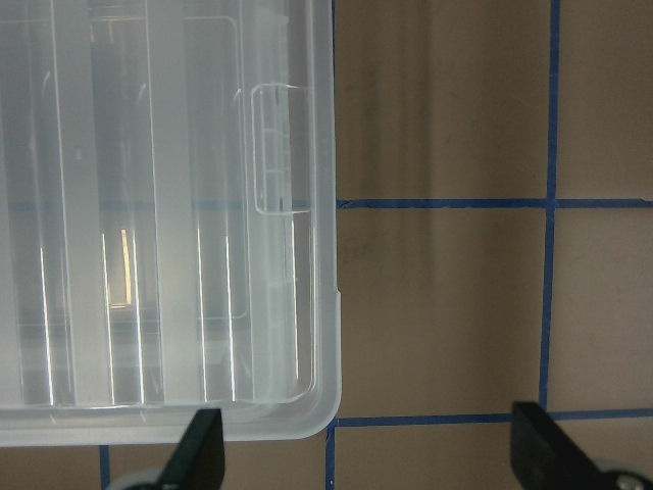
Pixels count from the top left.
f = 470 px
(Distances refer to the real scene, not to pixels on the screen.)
the spot at <519, 342> / the spot at <449, 213> distance: 165 mm
distance from camera to the spot at <519, 342>: 527 mm
the spot at <374, 163> distance from viewpoint: 501 mm
